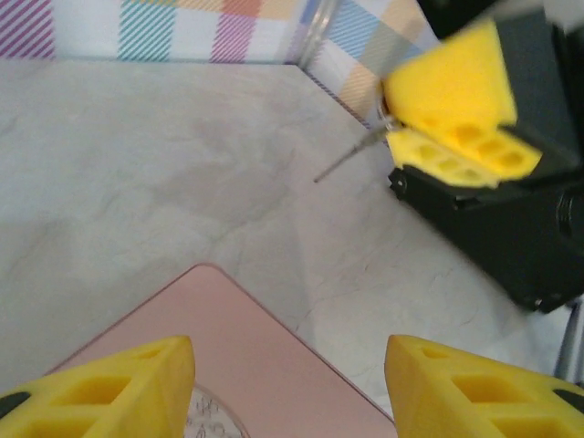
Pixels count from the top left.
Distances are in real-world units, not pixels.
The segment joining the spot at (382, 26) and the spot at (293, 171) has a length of 41.3 cm.
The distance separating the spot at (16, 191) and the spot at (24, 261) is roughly 7.9 cm.
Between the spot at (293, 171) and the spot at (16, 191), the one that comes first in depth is the spot at (16, 191).
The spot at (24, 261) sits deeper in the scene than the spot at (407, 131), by 15.8 cm.
